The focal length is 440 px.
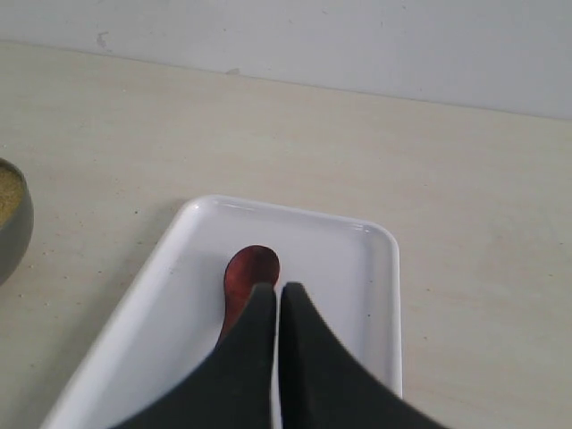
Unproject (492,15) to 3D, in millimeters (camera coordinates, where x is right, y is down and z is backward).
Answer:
(284, -249, -609)

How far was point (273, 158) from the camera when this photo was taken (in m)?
0.529

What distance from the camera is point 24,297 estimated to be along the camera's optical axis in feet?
1.111

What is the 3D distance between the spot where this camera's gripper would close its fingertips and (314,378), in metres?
0.047

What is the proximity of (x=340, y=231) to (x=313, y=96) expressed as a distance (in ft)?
1.088

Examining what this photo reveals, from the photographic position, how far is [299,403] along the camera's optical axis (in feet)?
0.254

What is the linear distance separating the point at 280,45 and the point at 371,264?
1.406 ft

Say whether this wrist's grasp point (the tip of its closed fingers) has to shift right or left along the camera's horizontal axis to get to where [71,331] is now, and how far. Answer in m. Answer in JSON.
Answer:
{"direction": "left", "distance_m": 0.151}

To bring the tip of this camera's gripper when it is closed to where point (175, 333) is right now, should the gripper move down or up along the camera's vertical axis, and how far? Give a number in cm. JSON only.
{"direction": "down", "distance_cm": 6.6}

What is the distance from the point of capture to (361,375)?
0.074 metres

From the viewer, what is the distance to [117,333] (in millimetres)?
310

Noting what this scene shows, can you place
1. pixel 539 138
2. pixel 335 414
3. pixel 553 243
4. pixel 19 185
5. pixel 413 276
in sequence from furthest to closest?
pixel 539 138 > pixel 553 243 > pixel 413 276 > pixel 19 185 > pixel 335 414

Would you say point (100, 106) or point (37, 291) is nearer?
point (37, 291)

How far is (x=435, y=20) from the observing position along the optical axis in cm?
62.8

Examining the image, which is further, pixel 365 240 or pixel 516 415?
pixel 365 240

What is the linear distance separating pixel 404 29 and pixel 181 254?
47.1cm

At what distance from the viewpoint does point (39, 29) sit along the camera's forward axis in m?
0.739

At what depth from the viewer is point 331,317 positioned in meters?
0.340

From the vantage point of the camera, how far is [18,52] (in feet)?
2.448

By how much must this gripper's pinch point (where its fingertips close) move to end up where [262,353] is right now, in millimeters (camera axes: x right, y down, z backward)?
(-4, -3, 39)

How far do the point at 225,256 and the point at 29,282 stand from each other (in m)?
0.154

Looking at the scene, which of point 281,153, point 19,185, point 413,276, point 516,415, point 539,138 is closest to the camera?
point 516,415

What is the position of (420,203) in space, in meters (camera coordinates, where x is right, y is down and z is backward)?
(0.146, 0.007, -0.474)

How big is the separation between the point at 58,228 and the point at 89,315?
4.53 inches

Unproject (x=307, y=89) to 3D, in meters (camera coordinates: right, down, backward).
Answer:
(0.038, -0.174, -0.712)

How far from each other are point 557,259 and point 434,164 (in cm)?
17.5

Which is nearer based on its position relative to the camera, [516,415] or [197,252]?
[516,415]
